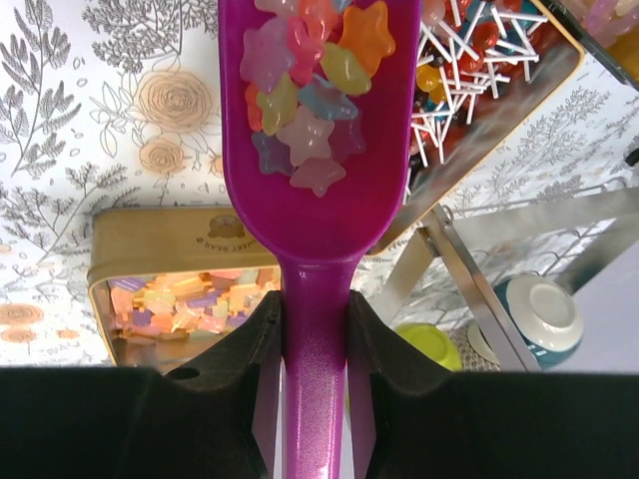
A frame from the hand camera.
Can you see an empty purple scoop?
no
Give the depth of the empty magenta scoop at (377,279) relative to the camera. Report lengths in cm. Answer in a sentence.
I don't see an empty magenta scoop.
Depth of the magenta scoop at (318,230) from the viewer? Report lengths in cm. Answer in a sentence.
The magenta scoop at (318,230) is at a depth of 11.9cm.
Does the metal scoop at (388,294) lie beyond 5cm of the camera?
This image doesn't seem to have a metal scoop in it.
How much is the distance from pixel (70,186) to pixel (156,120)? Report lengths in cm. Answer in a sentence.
The estimated distance from pixel (156,120) to pixel (70,186) is 7.5cm.
